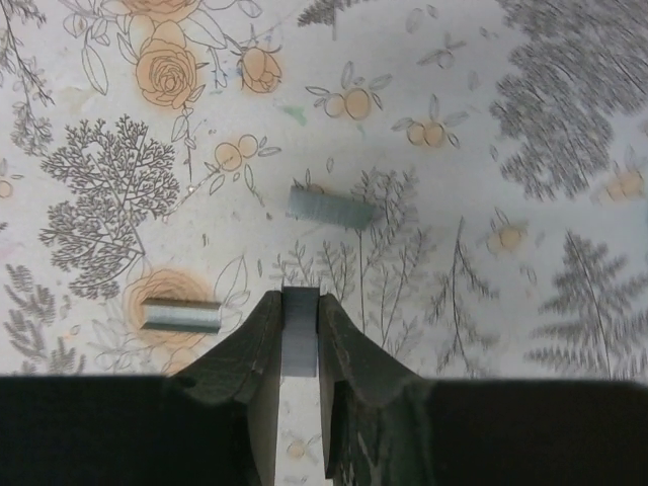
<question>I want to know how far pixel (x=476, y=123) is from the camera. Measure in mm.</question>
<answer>196 millimetres</answer>
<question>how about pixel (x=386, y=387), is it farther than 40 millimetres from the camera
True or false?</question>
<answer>true</answer>
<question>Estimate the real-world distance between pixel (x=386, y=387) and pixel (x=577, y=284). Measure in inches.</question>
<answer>7.2 inches</answer>
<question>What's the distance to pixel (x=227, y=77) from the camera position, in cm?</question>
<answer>18.5 centimetres</answer>
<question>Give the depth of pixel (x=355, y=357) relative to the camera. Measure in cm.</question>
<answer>8.7 centimetres</answer>
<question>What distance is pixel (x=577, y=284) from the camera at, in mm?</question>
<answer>215 millimetres</answer>
